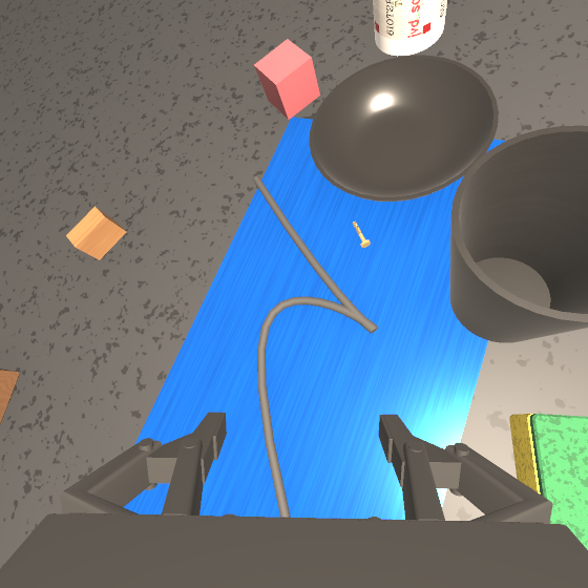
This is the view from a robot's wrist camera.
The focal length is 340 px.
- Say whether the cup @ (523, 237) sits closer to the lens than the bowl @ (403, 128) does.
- yes
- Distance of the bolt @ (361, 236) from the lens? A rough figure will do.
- 26 cm
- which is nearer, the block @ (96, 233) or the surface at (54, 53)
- the block @ (96, 233)
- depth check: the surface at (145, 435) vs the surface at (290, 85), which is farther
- the surface at (290, 85)
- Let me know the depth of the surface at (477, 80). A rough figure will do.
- 25 cm
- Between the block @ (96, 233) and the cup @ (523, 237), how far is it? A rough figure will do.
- 34 cm
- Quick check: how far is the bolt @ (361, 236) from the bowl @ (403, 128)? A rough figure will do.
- 10 cm
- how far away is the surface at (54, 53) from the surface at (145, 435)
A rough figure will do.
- 56 cm
